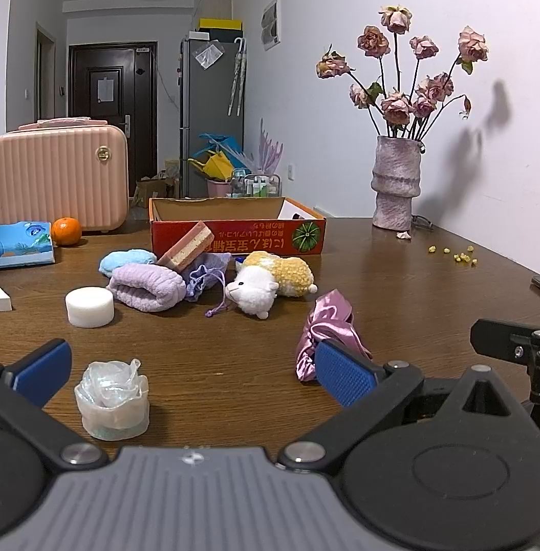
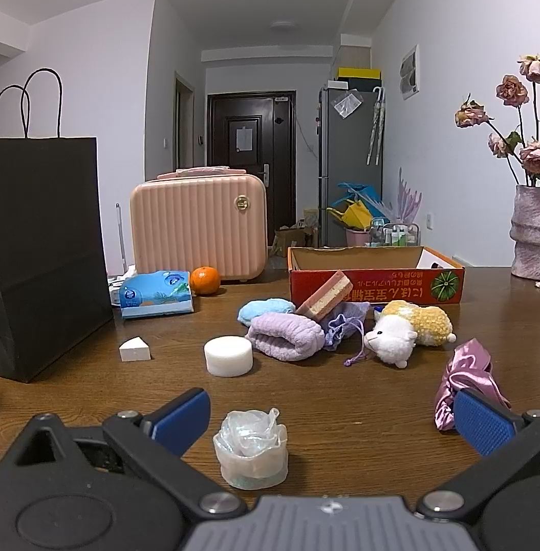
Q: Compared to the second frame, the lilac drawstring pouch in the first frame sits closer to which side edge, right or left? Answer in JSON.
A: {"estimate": "left"}
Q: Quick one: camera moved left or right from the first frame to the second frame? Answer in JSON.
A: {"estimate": "left"}
